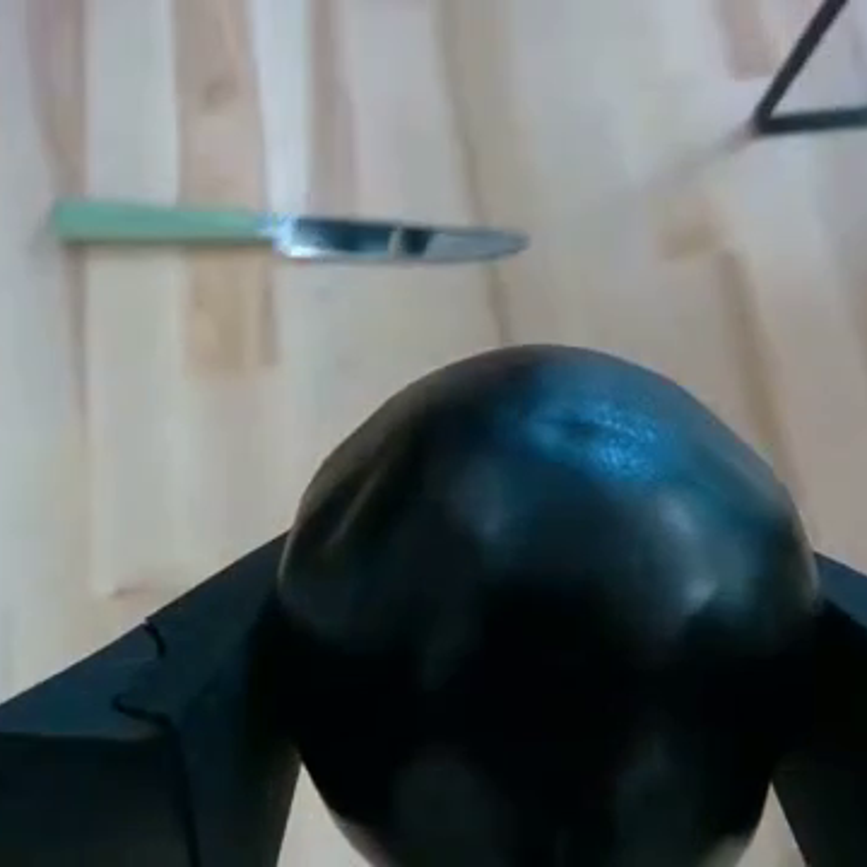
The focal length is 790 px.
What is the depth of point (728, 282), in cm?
36.9
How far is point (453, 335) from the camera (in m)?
0.358
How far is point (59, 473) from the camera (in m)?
0.336
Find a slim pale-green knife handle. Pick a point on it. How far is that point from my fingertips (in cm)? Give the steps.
Where the fingertips would meet: pixel (536, 562), depth ≈ 10.9 cm
Slim pale-green knife handle: pixel (92, 220), depth ≈ 36.2 cm
Forward = object depth - fingertip depth = 36.2 - 10.9 = 25.3 cm
Right of the fingertips ≈ -18.1 cm
Down from the fingertips ≈ -11.6 cm
Straight-line distance = √(forward² + right² + down²) = √(25.3² + (-18.1)² + (-11.6)²) = 33.2 cm
